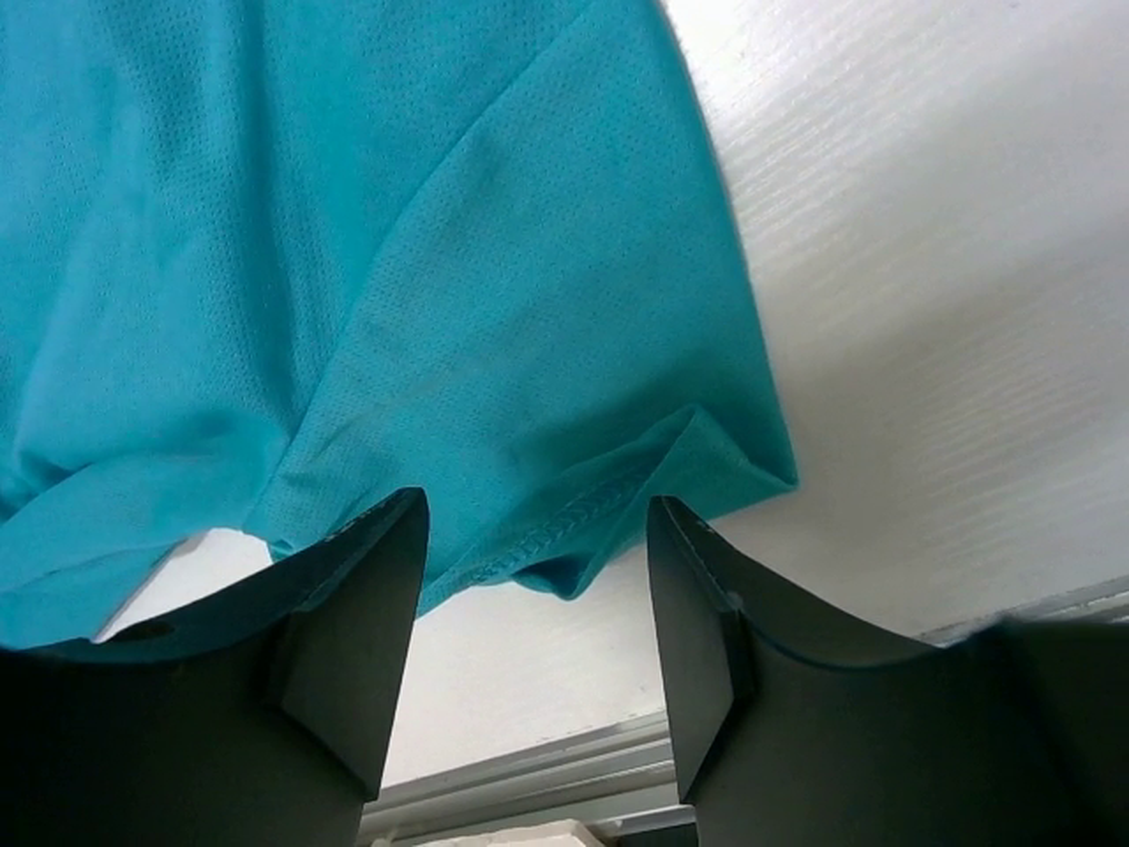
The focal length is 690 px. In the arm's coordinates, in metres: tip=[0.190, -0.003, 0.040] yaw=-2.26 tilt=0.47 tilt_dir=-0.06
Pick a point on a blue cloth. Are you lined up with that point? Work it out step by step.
Blue cloth: pixel (336, 254)
Spot straight below the gripper: (575, 444)
Offset right in the image ≈ -0.060 m
Offset up in the image ≈ 0.043 m
Image right, in the arm's axes = (cos(yaw), sin(yaw)) = (cos(-2.26), sin(-2.26)) = (-0.636, -0.772)
Image up, in the arm's axes = (-sin(yaw), cos(yaw)) = (0.772, -0.636)
Move = offset right × image right + offset up × image up = -0.060 × (-0.636, -0.772) + 0.043 × (0.772, -0.636) = (0.071, 0.019) m
Target = tip + move = (0.190, -0.003) + (0.071, 0.019) = (0.261, 0.016) m
Length of the move = √(0.071² + 0.019²) = 0.073 m
Lined up (within 0.02 m)? 0.073 ≥ 0.02, so no
